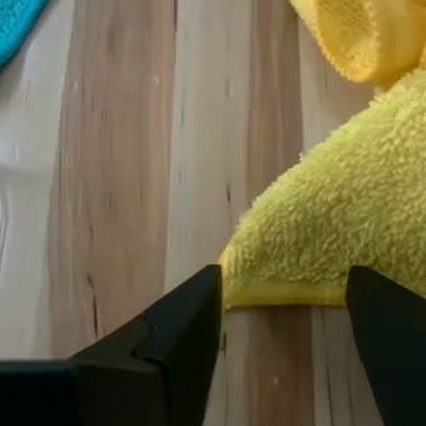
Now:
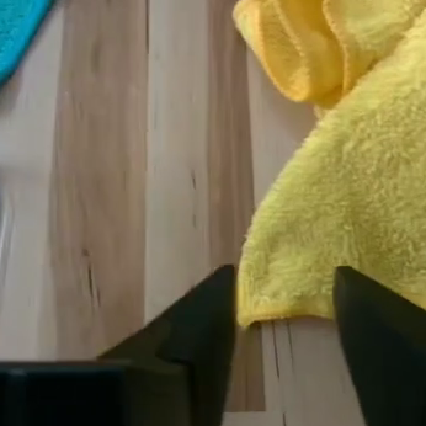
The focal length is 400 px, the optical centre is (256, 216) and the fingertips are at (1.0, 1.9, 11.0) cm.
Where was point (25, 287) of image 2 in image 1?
[15, 319]
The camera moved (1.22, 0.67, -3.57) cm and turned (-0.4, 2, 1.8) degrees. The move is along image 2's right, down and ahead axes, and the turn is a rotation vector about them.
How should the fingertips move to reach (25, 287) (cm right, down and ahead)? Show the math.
In image 1: (15, 319)
Lens distortion: small
With the camera's turn undone = (15, 319) rotated by (0.4, -2, -1.8) degrees = (-1, 326)
Parallax in y = 326 − 287 = 39 px
Pixels from centre = 326 − 216 = 110 px
Depth = (focal length × move down − pixels from centre × move ahead) ÷ parallax = (400 × 0.67 − 110 × (-3.57)) ÷ 39 = (268 − (-392.7)) ÷ 39 = 660.7 ÷ 39 = 16.9 cm
Right of the camera = (x − centre x) × depth ÷ focal length = (25 − 256) × 16.9 ÷ 400 = -9.8 cm
Down from the camera = (y − centre y) × depth ÷ focal length = (287 − 216) × 16.9 ÷ 400 = 3.0 cm
Offset = (right, down, depth) − fingertips = (-9.8, 3.0, 16.9) − (1.0, 1.9, 11.0) = (-10.8, 1.1, 5.9) cm
Would closing now pinch that exact spot? no
